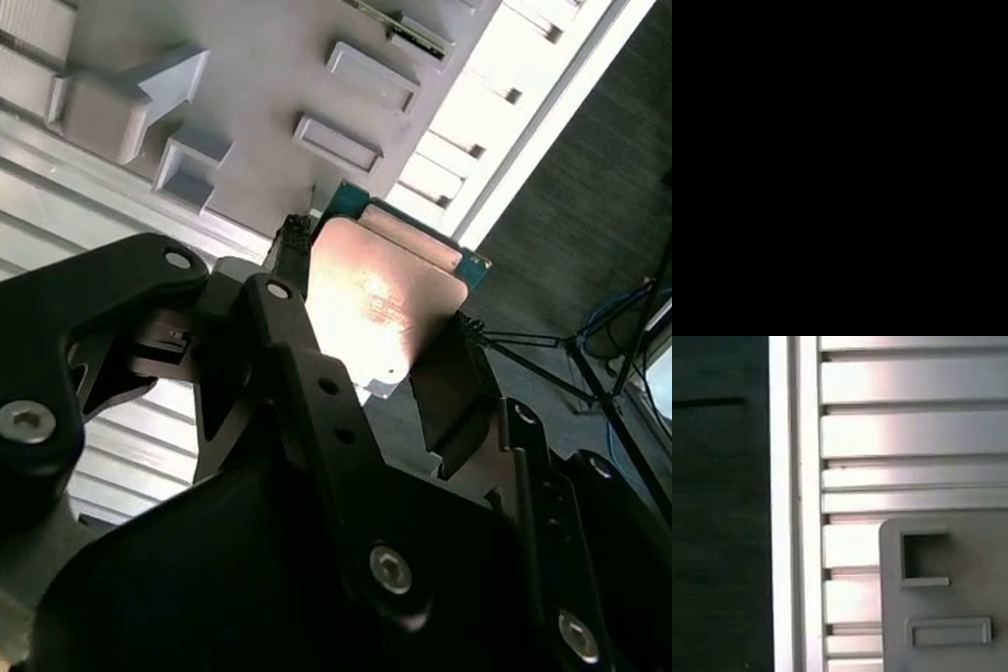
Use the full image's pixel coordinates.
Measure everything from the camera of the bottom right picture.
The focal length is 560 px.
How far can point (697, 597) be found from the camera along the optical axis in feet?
4.232

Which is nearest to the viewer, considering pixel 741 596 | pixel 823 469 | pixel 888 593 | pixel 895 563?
pixel 895 563

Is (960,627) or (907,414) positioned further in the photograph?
(907,414)

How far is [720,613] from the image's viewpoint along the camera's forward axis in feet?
4.185

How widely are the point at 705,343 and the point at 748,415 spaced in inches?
7.90

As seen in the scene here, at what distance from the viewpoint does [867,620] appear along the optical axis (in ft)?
1.310

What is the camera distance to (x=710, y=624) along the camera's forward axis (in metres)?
1.276

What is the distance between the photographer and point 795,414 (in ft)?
1.405

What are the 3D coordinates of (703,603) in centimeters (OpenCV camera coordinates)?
(-29.7, 22.2, 128.6)

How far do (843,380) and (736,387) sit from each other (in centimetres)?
96.7

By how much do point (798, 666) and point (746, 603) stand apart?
0.888 metres

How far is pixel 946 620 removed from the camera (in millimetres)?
372

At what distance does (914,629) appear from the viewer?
0.376 meters

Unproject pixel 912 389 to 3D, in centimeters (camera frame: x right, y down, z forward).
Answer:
(5.4, -8.4, 41.4)

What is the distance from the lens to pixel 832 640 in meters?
0.402

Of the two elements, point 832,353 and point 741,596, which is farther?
point 741,596

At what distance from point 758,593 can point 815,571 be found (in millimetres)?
886

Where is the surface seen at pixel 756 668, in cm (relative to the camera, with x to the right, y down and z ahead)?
(-18.2, 36.1, 124.3)

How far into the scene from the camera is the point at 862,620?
15.74 inches

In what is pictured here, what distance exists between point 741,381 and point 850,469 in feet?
3.245

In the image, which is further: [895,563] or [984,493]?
[984,493]

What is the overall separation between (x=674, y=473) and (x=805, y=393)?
3.214 ft

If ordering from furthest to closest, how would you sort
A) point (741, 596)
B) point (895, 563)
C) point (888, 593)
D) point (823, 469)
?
1. point (741, 596)
2. point (823, 469)
3. point (888, 593)
4. point (895, 563)
